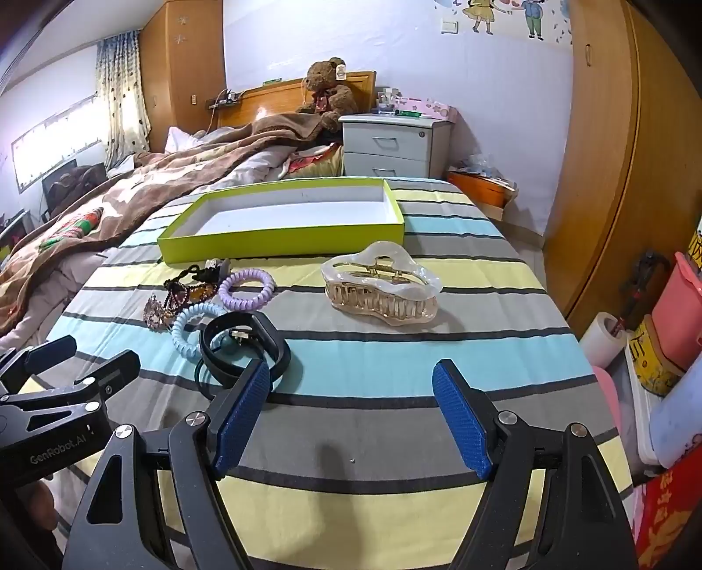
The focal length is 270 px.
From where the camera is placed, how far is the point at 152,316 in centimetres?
20.5

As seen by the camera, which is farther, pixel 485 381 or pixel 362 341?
pixel 362 341

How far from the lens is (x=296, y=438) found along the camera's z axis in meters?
0.134

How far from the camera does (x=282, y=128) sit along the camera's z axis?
3.429 feet

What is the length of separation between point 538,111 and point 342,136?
1.010 metres

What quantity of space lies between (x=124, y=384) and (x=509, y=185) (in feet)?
4.748

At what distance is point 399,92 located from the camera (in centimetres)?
115.3

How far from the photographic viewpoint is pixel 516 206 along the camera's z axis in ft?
3.953

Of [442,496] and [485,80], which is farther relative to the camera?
[485,80]

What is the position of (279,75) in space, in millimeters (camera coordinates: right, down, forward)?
(-497, -1573, 1413)

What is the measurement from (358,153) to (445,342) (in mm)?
1074

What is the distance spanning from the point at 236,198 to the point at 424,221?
277 mm

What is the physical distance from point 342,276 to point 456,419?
131 mm

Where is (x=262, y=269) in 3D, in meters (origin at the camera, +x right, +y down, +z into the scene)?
(-0.081, -0.024, 0.244)

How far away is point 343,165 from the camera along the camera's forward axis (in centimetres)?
111.6

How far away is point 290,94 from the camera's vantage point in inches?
55.27

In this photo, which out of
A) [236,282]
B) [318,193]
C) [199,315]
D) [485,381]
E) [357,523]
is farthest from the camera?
[318,193]

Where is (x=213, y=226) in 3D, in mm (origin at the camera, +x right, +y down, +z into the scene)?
(-190, -96, 335)

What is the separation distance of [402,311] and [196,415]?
148 mm

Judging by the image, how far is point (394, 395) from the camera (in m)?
0.154

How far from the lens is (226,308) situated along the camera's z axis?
214mm

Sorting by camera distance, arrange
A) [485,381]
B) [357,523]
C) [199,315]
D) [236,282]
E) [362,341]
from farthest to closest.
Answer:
[236,282] → [199,315] → [362,341] → [485,381] → [357,523]

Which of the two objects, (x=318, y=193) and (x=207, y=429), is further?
(x=318, y=193)
